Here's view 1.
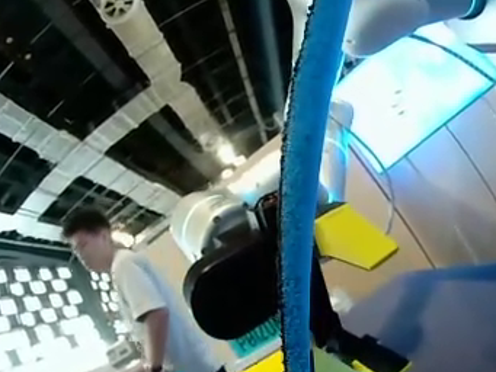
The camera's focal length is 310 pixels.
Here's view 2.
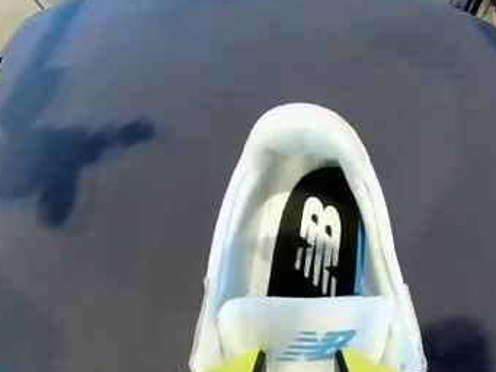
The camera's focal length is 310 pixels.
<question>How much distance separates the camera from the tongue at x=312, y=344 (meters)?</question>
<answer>0.11</answer>
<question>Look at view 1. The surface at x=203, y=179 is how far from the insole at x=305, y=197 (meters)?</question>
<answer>7.08</answer>
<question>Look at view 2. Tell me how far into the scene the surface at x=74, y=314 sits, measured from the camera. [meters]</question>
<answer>0.24</answer>
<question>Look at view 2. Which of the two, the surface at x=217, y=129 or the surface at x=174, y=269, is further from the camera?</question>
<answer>surface at x=217, y=129</answer>
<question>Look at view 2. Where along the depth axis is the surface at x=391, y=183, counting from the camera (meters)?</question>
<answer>0.22</answer>
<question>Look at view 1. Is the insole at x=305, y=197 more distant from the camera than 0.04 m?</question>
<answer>Yes</answer>
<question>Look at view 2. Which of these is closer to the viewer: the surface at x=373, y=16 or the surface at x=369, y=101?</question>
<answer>surface at x=369, y=101</answer>
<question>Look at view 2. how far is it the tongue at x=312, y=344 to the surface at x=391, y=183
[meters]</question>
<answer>0.16</answer>
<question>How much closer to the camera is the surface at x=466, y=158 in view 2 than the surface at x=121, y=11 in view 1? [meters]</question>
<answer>2.96</answer>
